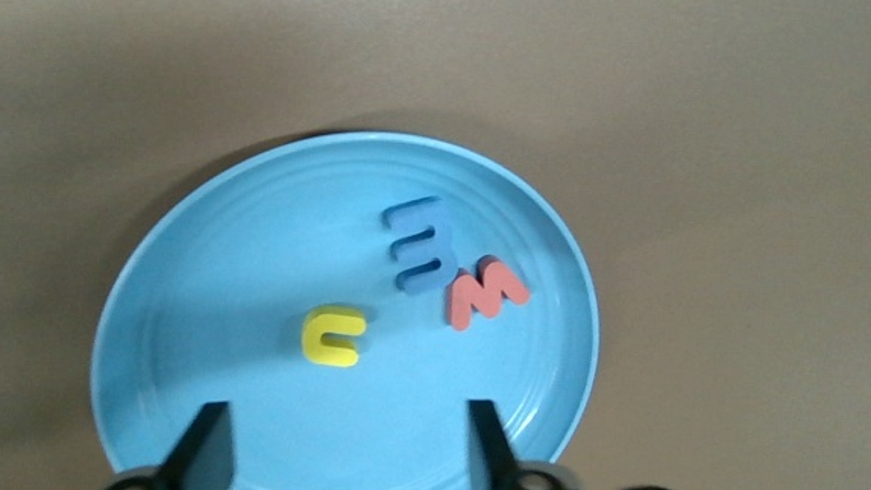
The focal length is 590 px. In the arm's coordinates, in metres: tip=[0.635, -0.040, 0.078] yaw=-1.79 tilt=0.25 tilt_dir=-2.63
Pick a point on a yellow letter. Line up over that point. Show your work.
Yellow letter: pixel (328, 329)
Going straight down, the gripper lands at: (328, 307)
Error right in the picture ≈ 0.000 m
Error up in the picture ≈ -0.008 m
Picture right, in the arm's axes = (cos(yaw), sin(yaw)) = (cos(-1.79), sin(-1.79)) = (-0.217, -0.976)
Picture up, in the arm's axes = (-sin(yaw), cos(yaw)) = (0.976, -0.217)
Move = error right · picture right + error up · picture up = 0.000 · (-0.217, -0.976) + (-0.008) · (0.976, -0.217) = (-0.008, 0.002) m
Target = tip + move = (0.635, -0.040) + (-0.008, 0.002) = (0.627, -0.038) m
Distance to move = √((-0.008)² + 0.002²) = 0.008 m
Lined up before moving (within 0.02 m)? 0.008 < 0.02, so yes
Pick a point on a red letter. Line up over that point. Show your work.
Red letter: pixel (484, 293)
Going straight down, the gripper lands at: (328, 307)
Error right in the picture ≈ 0.064 m
Error up in the picture ≈ 0.001 m
Picture right, in the arm's axes = (cos(yaw), sin(yaw)) = (cos(-1.79), sin(-1.79)) = (-0.217, -0.976)
Picture up, in the arm's axes = (-sin(yaw), cos(yaw)) = (0.976, -0.217)
Move = error right · picture right + error up · picture up = 0.064 · (-0.217, -0.976) + 0.001 · (0.976, -0.217) = (-0.013, -0.063) m
Target = tip + move = (0.635, -0.040) + (-0.013, -0.063) = (0.622, -0.103) m
Distance to move = √((-0.013)² + (-0.063)²) = 0.064 m
Lined up before moving (within 0.02 m)? 0.064 ≥ 0.02, so no
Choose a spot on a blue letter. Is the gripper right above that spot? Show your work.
Blue letter: pixel (424, 245)
Going straight down, the gripper lands at: (328, 307)
Error right in the picture ≈ 0.039 m
Error up in the picture ≈ 0.022 m
Picture right, in the arm's axes = (cos(yaw), sin(yaw)) = (cos(-1.79), sin(-1.79)) = (-0.217, -0.976)
Picture up, in the arm's axes = (-sin(yaw), cos(yaw)) = (0.976, -0.217)
Move = error right · picture right + error up · picture up = 0.039 · (-0.217, -0.976) + 0.022 · (0.976, -0.217) = (0.013, -0.043) m
Target = tip + move = (0.635, -0.040) + (0.013, -0.043) = (0.648, -0.083) m
Distance to move = √(0.013² + (-0.043)²) = 0.045 m
Lined up (within 0.02 m)? 0.045 ≥ 0.02, so no
